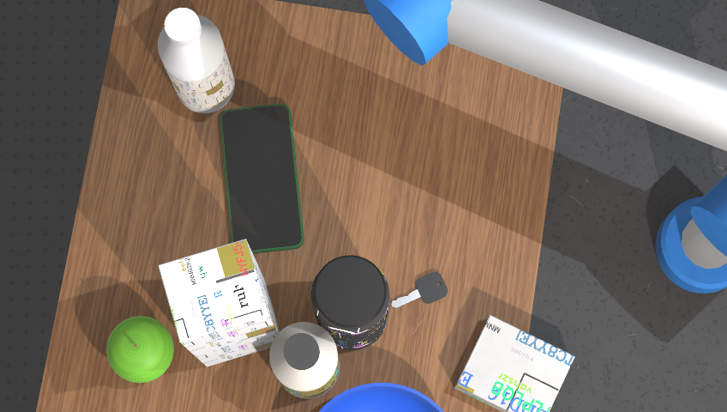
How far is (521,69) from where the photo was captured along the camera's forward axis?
105.1 centimetres

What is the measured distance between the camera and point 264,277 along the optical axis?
55.34 inches

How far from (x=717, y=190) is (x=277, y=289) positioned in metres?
0.425

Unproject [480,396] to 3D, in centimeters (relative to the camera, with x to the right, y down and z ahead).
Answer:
(10.5, 17.1, 135.1)

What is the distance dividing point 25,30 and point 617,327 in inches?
45.55

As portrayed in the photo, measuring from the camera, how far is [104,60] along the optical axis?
219.8cm

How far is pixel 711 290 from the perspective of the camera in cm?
138.1

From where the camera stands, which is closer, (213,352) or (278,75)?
(213,352)

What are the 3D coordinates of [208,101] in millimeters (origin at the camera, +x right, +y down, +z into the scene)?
(-145, -97, 1402)

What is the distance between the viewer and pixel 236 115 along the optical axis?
142.9cm

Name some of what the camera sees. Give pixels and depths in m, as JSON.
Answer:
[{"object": "phone", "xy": [261, 178], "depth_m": 1.417}, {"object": "bottle", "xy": [304, 360], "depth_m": 1.254}]

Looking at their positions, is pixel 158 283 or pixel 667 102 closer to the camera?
pixel 667 102

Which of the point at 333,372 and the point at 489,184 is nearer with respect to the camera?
the point at 333,372

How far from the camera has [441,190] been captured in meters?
1.421

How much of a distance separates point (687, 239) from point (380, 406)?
0.316 m

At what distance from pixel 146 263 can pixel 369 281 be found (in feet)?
0.865

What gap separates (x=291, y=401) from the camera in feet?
4.534

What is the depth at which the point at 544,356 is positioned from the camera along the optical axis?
1.358 meters
